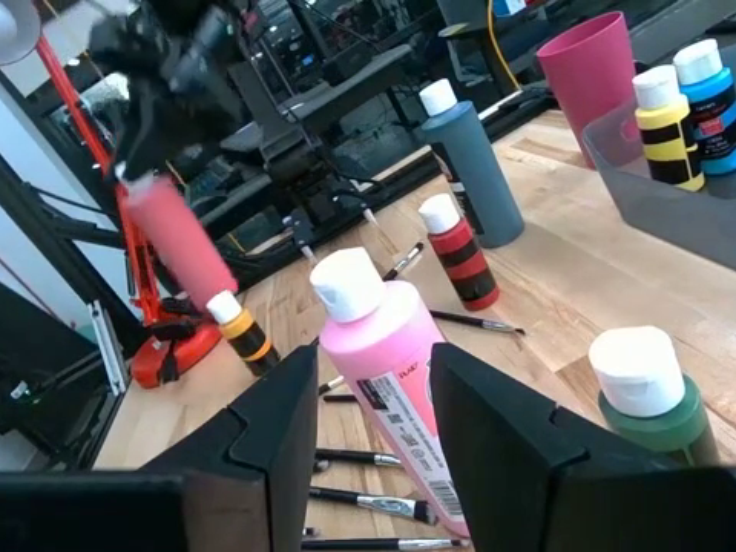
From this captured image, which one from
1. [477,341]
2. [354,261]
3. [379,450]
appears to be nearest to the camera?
[354,261]

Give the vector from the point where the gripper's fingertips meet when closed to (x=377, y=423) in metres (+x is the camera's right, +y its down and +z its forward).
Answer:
(0.001, 0.049, 0.117)

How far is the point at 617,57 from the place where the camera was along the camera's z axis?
46.8cm

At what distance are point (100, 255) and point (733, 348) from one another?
0.753 meters

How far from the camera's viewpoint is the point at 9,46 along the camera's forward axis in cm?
59.0

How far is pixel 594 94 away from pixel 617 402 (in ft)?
1.273

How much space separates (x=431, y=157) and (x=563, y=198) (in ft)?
1.121

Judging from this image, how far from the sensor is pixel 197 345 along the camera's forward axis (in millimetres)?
630

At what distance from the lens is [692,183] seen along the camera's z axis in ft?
1.388

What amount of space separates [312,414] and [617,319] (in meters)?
0.310

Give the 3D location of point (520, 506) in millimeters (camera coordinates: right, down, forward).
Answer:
(20, 31, 68)

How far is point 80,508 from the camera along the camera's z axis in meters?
0.033

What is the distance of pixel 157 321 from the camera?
645mm

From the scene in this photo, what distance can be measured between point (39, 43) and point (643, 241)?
0.720 meters

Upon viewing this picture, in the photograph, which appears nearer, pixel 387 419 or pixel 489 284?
pixel 387 419

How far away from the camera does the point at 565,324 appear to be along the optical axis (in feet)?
1.195

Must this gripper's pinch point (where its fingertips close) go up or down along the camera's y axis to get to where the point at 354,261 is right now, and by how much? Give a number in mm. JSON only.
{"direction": "up", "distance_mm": 25}

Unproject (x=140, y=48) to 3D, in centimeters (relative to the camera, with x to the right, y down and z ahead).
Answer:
(-19.9, -19.9, 41.8)

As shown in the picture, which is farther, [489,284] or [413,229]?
[413,229]

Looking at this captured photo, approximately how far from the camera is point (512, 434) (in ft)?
0.226

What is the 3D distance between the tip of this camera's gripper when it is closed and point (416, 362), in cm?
10.3

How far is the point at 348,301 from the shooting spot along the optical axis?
0.205 m

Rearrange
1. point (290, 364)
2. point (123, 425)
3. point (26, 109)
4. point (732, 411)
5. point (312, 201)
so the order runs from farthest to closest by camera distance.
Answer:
1. point (26, 109)
2. point (312, 201)
3. point (123, 425)
4. point (732, 411)
5. point (290, 364)

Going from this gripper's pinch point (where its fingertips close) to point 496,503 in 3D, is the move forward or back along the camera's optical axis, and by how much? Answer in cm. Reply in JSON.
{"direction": "back", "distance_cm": 3.5}

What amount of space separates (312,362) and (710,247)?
1.154ft

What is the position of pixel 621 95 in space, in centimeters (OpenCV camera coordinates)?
(23.6, -16.8, 47.9)

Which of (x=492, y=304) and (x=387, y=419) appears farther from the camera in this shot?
(x=492, y=304)
